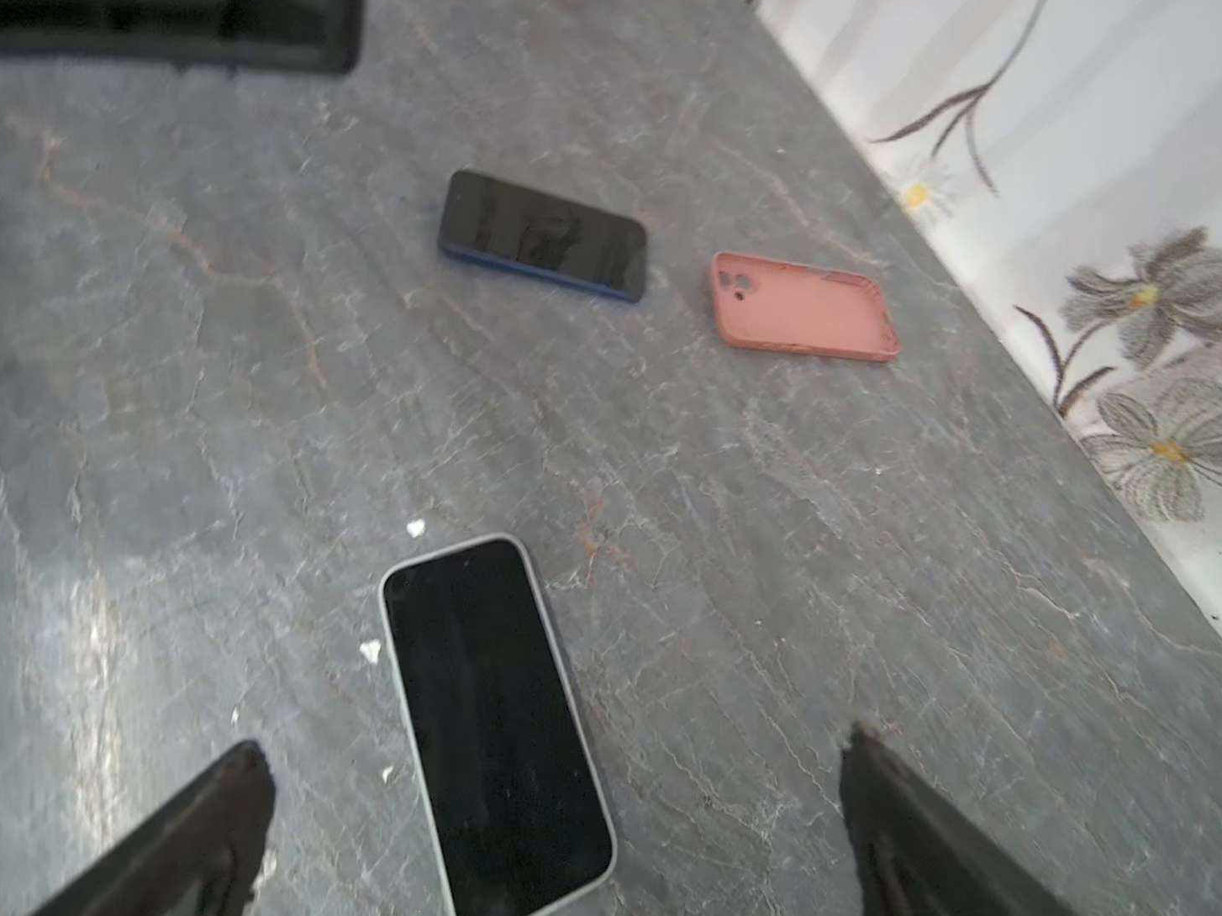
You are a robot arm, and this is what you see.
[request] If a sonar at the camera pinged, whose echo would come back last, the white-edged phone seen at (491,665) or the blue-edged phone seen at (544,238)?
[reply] the blue-edged phone
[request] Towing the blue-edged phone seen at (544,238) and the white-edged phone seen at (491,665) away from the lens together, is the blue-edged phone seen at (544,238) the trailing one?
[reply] no
